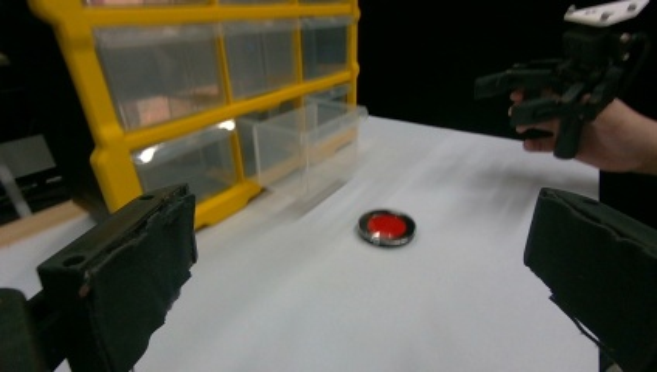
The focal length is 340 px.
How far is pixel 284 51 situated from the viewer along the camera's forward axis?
0.415 m

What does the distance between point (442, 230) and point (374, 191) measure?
107mm

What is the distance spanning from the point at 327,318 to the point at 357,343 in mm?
31

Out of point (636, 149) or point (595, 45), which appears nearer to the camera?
point (595, 45)

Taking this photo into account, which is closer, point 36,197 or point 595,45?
point 595,45

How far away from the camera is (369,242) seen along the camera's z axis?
343 millimetres

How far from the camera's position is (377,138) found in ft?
1.988

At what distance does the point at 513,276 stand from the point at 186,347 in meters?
0.274

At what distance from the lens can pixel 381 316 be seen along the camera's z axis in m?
0.261

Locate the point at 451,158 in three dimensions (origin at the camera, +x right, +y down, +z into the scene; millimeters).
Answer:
(192, -43, 524)

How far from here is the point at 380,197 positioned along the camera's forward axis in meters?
0.423

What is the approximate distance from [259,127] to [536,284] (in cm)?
30.1

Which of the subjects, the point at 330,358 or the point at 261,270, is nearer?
the point at 330,358

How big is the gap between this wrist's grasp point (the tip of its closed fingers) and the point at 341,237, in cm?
24.2

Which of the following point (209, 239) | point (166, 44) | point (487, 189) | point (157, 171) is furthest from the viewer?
point (487, 189)

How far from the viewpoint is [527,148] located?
0.438 m

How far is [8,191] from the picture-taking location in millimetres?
1273

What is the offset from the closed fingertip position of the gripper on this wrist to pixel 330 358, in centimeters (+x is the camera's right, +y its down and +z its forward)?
(-0.8, 11.1, 11.7)

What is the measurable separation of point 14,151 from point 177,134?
1.429 metres

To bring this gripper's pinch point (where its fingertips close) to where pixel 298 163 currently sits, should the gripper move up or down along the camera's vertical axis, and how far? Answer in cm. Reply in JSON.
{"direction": "up", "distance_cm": 3.1}

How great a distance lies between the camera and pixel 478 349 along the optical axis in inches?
9.26

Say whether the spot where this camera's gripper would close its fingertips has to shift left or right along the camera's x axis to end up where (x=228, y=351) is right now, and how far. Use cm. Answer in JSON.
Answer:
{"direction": "left", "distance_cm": 8.0}

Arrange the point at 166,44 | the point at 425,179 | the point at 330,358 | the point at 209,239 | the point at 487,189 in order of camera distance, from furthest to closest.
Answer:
the point at 425,179
the point at 487,189
the point at 209,239
the point at 166,44
the point at 330,358

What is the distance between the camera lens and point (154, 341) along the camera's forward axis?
245 millimetres

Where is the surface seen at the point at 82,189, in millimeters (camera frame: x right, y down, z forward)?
(-249, 4, 338)

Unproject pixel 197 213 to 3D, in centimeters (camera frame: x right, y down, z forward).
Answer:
(-13.8, 2.8, 35.4)

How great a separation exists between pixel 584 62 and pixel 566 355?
0.973ft
